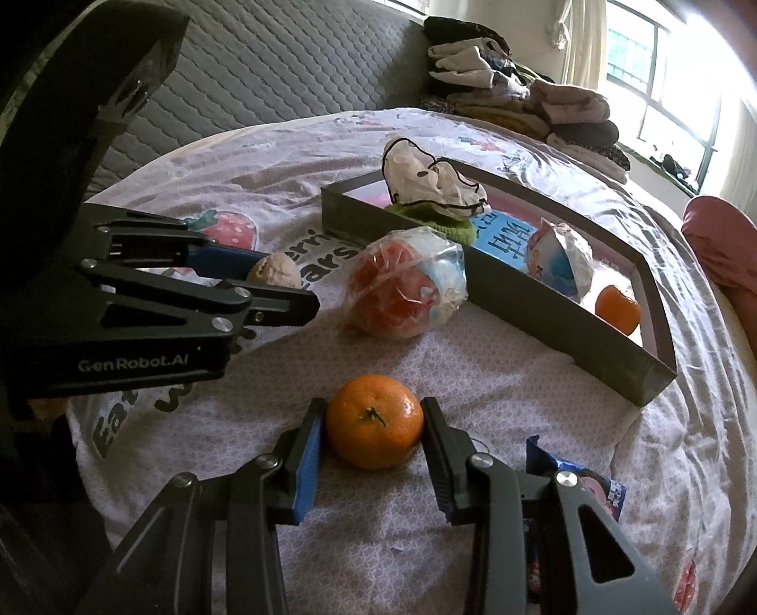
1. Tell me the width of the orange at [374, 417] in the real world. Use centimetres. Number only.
3.5
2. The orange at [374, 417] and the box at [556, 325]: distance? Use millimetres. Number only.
129
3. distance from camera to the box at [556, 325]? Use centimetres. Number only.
15.3
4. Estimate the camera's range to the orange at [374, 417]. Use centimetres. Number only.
9.7
